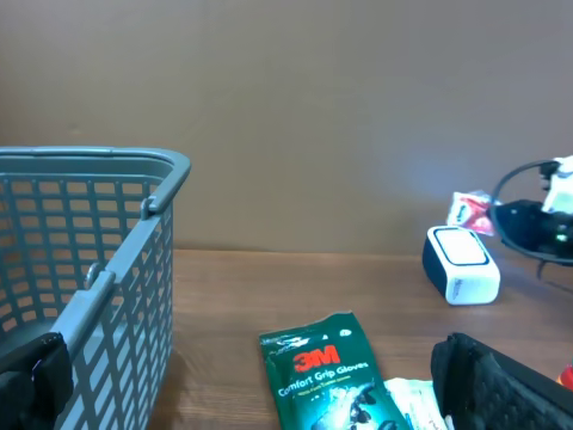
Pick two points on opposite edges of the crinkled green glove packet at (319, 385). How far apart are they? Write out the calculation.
Real span ≈ 12.7 cm
Endpoints: (274, 398), (378, 369)
Span in the image = √((378 − 274)² + (398 − 369)²) = 108 px
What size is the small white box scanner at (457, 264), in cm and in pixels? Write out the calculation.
Real span ≈ 14.5 cm
Endpoints: (434, 227), (482, 304)
Span in the image = √((482 − 434)² + (304 − 227)²) = 91 px
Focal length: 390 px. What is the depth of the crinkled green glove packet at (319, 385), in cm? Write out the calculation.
Distance = focal length × real span / span in the image = 390 × 12.7 / 108 = 45.9 cm
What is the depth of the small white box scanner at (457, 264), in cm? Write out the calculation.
Distance = focal length × real span / span in the image = 390 × 14.5 / 91 = 62.1 cm
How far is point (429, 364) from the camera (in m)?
0.517
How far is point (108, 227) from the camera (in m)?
0.491
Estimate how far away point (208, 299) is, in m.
0.649
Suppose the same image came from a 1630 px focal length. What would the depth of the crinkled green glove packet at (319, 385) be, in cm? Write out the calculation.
Distance = focal length × real span / span in the image = 1630 × 12.7 / 108 = 191.7 cm
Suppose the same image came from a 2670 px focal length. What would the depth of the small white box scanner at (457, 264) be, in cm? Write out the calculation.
Distance = focal length × real span / span in the image = 2670 × 14.5 / 91 = 425.4 cm
